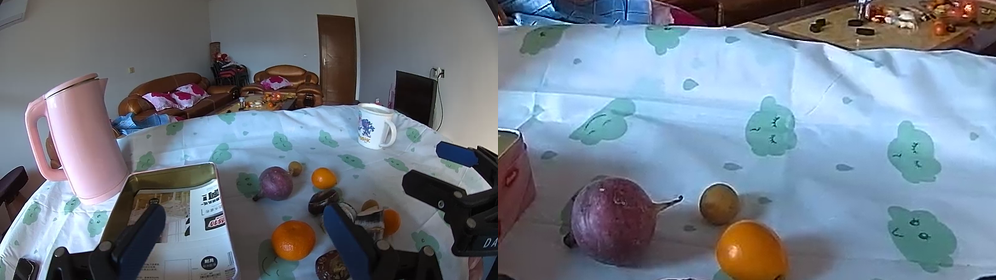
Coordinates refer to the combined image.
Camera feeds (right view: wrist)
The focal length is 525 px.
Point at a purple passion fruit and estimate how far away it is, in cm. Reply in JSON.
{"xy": [612, 220], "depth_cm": 27.4}
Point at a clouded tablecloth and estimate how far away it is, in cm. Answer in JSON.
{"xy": [907, 86], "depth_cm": 43.9}
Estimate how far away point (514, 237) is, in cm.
31.2
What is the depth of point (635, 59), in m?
0.49
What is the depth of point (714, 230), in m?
0.33
